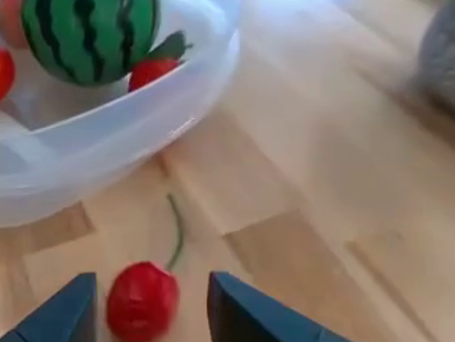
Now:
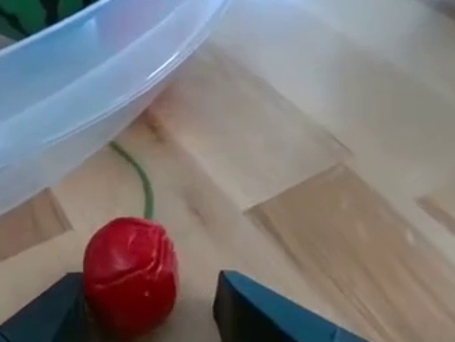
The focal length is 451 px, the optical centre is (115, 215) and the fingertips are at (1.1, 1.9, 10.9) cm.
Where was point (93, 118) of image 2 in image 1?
[124, 162]
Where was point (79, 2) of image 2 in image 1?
[119, 66]
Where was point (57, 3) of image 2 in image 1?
[103, 64]
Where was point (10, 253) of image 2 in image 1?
[49, 244]
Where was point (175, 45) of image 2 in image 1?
[190, 115]
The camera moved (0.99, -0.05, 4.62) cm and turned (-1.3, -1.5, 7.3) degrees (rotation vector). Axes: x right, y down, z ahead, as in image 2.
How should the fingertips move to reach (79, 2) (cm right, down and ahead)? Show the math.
In image 1: (119, 66)
Lens distortion: small
Corrected for the turn = (119, 66) rotated by (1.3, 1.5, -7.3) degrees = (111, 55)
Parallax in y = 55 - 2 = 53 px
Pixels from centre = 55 - 215 = -160 px
Depth = (focal length * move down - pixels from centre * move ahead) / parallax = (451 * (-0.05) - (-160) * 4.62) / 53 = (-22.55 - (-739.2)) / 53 = 716.65 / 53 = 13.5 cm
Right of the camera = (x - centre x) * depth / focal length = (79 - 115) * 13.5 / 451 = -1.1 cm
Down from the camera = (y - centre y) * depth / focal length = (2 - 215) * 13.5 / 451 = -6.4 cm
Offset = (right, down, depth) - fingertips = (-1.1, -6.4, 13.5) - (1.1, 1.9, 10.9) = (-2.2, -8.3, 2.6) cm
If I closed now, would that point be between the fingertips? no
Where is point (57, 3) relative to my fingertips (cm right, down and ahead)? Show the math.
In image 1: (103, 64)
Lens distortion: small
Corrected for the turn = (103, 64) rotated by (1.3, 1.5, -7.3) degrees = (95, 55)
Parallax in y = 55 - 3 = 52 px
Pixels from centre = 55 - 215 = -160 px
Depth = (focal length * move down - pixels from centre * move ahead) / parallax = (451 * (-0.05) - (-160) * 4.62) / 52 = (-22.55 - (-739.2)) / 52 = 716.65 / 52 = 13.8 cm
Right of the camera = (x - centre x) * depth / focal length = (57 - 115) * 13.8 / 451 = -1.8 cm
Down from the camera = (y - centre y) * depth / focal length = (3 - 215) * 13.8 / 451 = -6.5 cm
Offset = (right, down, depth) - fingertips = (-1.8, -6.5, 13.8) - (1.1, 1.9, 10.9) = (-2.9, -8.4, 2.9) cm
If I closed now, would that point be between the fingertips? no
